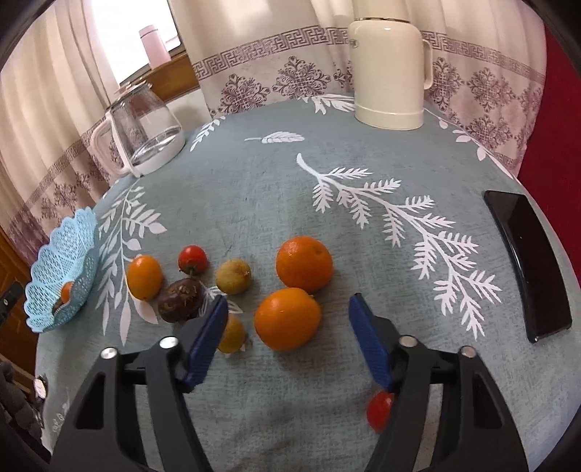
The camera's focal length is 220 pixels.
The distance of the cream jug at (390, 69) from the loose orange at (288, 318) is about thirty-three centimetres.
From where the picture was taken, the cream jug at (390, 69) is about twenty-two centimetres away.
Between the red tomato at (380, 410) and the yellow-green fruit at (233, 276), the nearer to the camera turns out to be the red tomato.
Measured from the camera, the small orange at (144, 277) is seventeen centimetres away.
The distance between the camera and the brown passion fruit at (181, 300) comes out to fifteen centimetres.
distance from the yellow-green fruit at (233, 276) to the small orange at (144, 277) is roughly nine centimetres
